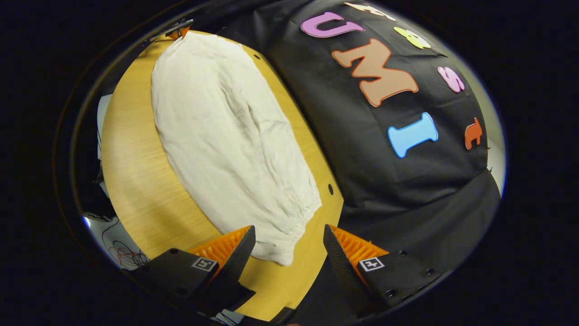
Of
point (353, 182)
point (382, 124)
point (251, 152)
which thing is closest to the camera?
point (251, 152)

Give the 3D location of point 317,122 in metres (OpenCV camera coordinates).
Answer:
(0.126, -0.236, 0.651)

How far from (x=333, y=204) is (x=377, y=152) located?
0.339 metres

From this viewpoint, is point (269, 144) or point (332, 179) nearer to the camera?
point (269, 144)

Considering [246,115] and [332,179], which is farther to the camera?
[332,179]

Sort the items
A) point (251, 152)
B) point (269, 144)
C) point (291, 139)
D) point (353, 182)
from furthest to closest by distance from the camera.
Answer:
point (353, 182) → point (291, 139) → point (269, 144) → point (251, 152)

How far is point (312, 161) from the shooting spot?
0.580 metres

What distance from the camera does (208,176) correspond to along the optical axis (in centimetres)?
18.4

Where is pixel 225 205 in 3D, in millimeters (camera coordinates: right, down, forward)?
(-95, 64, 189)

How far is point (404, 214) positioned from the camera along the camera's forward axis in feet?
2.153

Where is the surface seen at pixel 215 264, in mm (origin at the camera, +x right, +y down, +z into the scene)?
(-48, 71, 64)

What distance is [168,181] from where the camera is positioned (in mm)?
133

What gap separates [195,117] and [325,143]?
0.587 metres

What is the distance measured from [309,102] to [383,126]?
0.370m

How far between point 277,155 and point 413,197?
0.827 m

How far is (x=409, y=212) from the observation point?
647 millimetres

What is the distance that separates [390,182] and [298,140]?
1.701ft

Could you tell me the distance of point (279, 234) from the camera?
0.249 meters

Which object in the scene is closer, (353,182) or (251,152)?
(251,152)

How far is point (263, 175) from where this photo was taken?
282 mm

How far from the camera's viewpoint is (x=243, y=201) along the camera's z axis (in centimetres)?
21.6

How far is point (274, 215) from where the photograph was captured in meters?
0.257

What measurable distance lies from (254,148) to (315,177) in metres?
0.308
